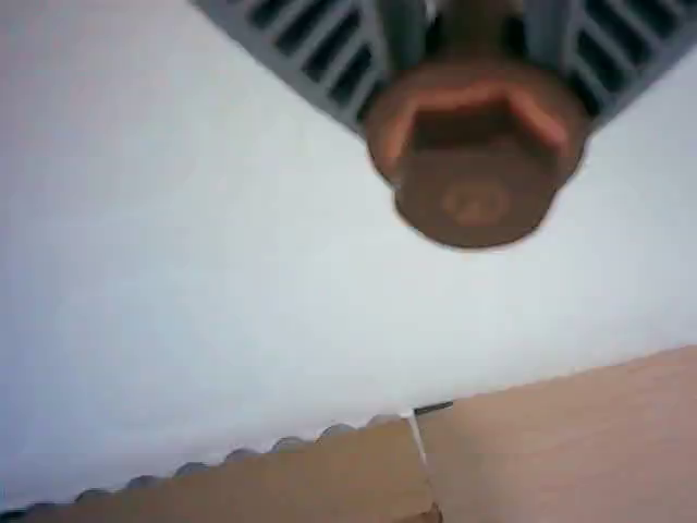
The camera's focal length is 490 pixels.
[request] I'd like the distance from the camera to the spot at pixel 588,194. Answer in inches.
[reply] I'd say 11.8 in.
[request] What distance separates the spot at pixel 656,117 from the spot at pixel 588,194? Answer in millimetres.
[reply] 75 mm
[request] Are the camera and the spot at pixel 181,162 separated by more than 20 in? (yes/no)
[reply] no
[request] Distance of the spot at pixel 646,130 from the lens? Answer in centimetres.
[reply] 31.5 cm, roughly.
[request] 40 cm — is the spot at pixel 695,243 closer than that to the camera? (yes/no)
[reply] yes
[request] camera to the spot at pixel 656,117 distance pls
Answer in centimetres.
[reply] That's 31.8 cm.
